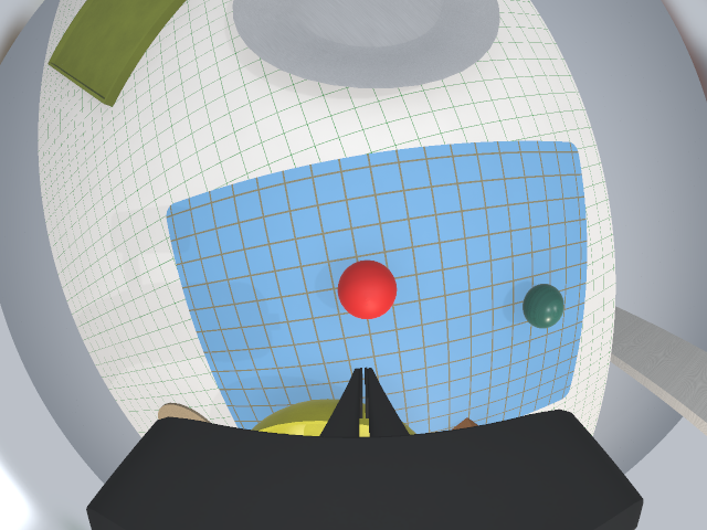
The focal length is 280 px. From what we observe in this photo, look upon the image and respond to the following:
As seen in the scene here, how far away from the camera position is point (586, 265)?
0.705ft

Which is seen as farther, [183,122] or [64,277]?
[64,277]

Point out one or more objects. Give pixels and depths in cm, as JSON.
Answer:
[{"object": "ball", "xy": [367, 289], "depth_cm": 17.7}]

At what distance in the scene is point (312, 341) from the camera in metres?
0.231

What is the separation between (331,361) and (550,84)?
343 millimetres

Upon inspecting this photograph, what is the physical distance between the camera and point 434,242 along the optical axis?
21.3cm

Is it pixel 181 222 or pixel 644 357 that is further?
pixel 644 357

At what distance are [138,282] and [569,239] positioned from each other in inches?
17.05

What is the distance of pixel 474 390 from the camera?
0.792 feet

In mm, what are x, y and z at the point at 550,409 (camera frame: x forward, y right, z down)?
(252, 249, 182)

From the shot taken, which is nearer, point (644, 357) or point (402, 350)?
point (402, 350)

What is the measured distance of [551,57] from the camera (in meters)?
0.174

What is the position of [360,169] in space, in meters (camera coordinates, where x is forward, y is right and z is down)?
(0.202, 0.005, -0.073)

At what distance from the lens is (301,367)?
0.775 ft

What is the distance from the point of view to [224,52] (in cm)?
18.1

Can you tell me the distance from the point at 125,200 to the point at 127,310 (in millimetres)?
120

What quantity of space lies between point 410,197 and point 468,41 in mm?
150

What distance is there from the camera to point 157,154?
0.654 feet
